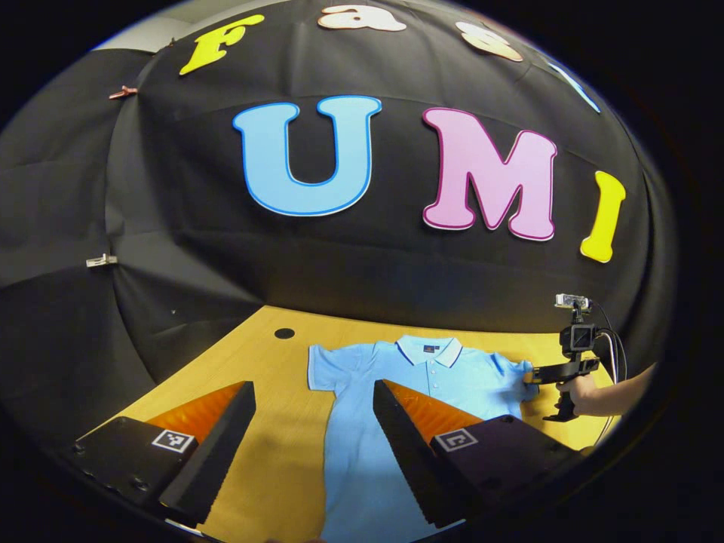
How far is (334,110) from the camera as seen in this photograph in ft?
1.350

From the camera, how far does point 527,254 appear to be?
1.638 feet

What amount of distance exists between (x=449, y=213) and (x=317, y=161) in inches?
11.81

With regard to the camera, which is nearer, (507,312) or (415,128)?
(415,128)

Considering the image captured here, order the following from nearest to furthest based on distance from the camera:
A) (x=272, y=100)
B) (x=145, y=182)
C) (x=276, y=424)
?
(x=276, y=424), (x=272, y=100), (x=145, y=182)

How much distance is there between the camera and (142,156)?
0.440m

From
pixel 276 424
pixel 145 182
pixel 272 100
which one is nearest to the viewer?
pixel 276 424

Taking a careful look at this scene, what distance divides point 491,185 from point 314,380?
581 mm

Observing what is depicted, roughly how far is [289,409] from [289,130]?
62.7 centimetres

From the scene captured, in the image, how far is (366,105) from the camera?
40.4cm

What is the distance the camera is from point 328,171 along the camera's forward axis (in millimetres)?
467

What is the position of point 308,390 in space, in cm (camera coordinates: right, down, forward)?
(-8.9, 24.8, 39.2)

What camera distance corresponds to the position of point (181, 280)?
22.37 inches

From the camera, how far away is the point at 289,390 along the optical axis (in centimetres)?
38.3

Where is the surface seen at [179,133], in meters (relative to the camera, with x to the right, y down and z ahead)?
(-0.492, -0.465, 0.435)

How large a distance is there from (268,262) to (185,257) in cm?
26.8

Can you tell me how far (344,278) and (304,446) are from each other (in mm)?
431

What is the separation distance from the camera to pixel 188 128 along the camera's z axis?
432 mm

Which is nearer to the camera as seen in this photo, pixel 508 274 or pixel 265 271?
pixel 508 274

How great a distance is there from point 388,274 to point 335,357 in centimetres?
24.6

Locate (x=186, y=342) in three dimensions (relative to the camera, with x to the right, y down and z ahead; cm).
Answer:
(-55.4, 26.5, 60.6)

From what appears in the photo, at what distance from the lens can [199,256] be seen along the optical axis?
58.5 centimetres
